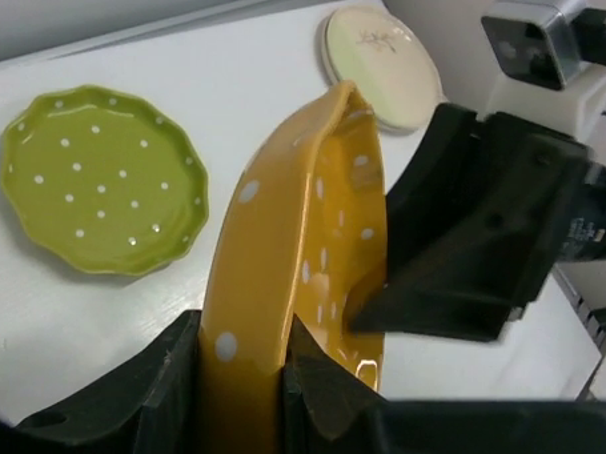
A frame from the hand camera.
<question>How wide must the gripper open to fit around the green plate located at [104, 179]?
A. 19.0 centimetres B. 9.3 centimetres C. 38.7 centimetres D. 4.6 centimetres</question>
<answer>A.</answer>
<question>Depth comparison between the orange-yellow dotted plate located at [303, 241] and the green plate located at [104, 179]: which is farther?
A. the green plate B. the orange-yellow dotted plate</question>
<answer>A.</answer>
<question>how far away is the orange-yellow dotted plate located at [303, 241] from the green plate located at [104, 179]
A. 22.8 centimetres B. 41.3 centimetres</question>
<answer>B.</answer>
